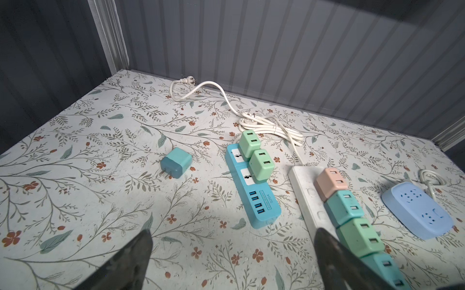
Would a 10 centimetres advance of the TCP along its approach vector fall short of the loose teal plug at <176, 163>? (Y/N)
Y.
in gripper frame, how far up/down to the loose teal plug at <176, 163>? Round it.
8 centimetres down.
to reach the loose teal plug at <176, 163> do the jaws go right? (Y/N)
N.
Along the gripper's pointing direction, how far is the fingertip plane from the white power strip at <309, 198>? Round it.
Around 16 centimetres.
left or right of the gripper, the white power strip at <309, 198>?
Right.
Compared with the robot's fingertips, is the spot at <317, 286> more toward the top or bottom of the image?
Bottom.
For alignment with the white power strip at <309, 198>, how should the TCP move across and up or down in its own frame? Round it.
14 centimetres to the right / 13 centimetres down.
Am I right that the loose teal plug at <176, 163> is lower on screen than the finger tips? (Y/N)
N.
